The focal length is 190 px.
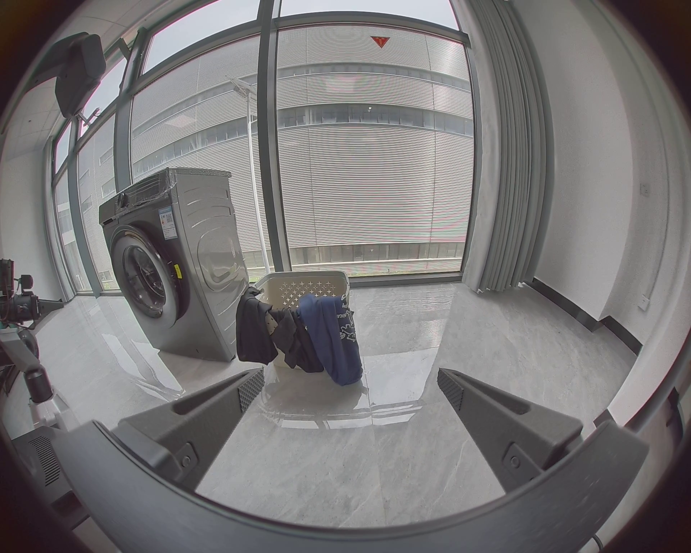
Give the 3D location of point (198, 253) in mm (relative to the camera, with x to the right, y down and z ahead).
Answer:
(-552, -85, 589)

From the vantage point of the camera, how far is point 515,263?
112.2 centimetres

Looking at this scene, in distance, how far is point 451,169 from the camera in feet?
3.785

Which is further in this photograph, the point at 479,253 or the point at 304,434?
the point at 479,253

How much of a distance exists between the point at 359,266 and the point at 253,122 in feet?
4.199

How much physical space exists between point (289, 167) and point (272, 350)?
111.1 centimetres

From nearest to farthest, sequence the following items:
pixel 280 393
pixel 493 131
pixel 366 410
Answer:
pixel 366 410 → pixel 280 393 → pixel 493 131

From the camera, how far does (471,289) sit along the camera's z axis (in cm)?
131.0

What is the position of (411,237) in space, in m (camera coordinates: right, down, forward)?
(0.498, -0.296, 1.367)

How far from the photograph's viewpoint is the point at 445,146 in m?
1.081

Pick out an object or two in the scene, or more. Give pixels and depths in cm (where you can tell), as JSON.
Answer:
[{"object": "white wall", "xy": [597, 180]}, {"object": "pale ribbed building", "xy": [374, 143], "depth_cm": 107.5}]

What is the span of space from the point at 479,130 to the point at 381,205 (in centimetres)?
97.2

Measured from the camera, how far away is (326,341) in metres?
0.587

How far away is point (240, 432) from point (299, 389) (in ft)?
0.907

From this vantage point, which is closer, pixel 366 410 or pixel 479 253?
pixel 366 410

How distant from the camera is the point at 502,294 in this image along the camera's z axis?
1197 millimetres

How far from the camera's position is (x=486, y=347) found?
2.513ft

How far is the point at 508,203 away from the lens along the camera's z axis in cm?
95.5
